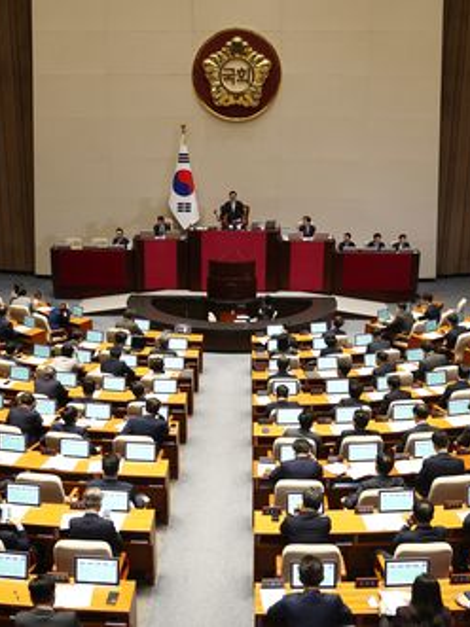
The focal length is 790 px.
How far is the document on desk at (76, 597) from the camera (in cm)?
629.3
